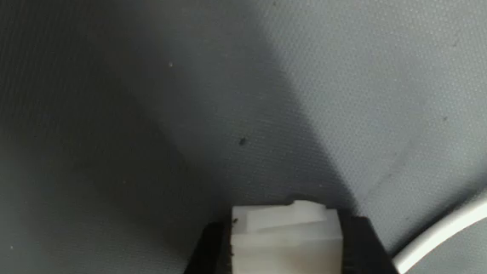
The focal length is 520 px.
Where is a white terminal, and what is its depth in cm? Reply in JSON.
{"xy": [286, 246], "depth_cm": 11.0}
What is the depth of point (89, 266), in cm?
12.5
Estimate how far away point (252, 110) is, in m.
0.107
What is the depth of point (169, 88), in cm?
10.4
